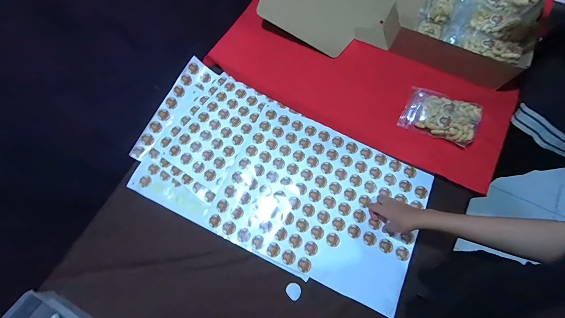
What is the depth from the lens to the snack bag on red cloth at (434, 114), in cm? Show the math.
Opposite edges: (406, 104), (477, 128)
True span across the view ≈ 18.9 cm
Span in pixels = √((477 − 406)² + (128 − 104)²) = 75 px
Focal length ≈ 250 px
Depth = focal length × true span / span in pixels = 250 × 18.9 / 75 = 63.0 cm
